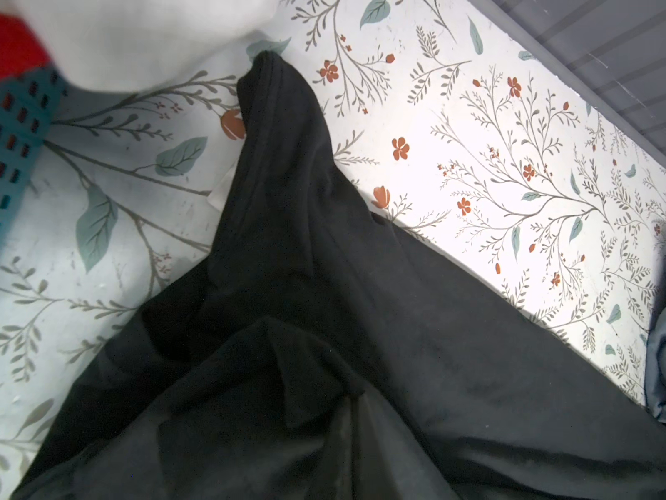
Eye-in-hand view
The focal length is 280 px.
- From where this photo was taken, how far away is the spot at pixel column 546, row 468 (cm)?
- 24.0 cm.
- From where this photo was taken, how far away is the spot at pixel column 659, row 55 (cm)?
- 27.1 cm.
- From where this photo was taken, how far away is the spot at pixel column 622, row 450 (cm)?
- 29.2 cm.
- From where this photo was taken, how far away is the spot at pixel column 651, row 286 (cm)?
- 33.7 cm.
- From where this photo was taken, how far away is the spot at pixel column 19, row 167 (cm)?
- 12.4 cm.
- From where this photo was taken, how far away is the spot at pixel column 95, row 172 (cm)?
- 15.0 cm.
